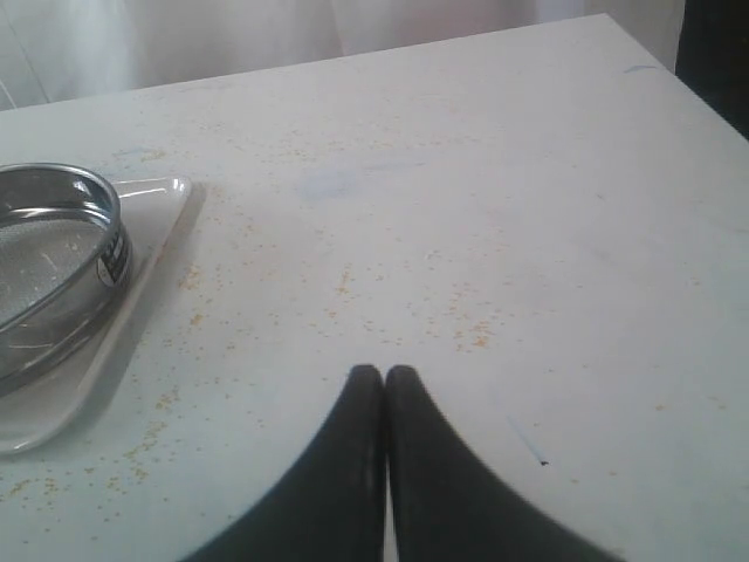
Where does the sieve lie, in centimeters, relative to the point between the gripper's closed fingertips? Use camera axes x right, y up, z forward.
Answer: [-22.9, 3.9, 31.1]
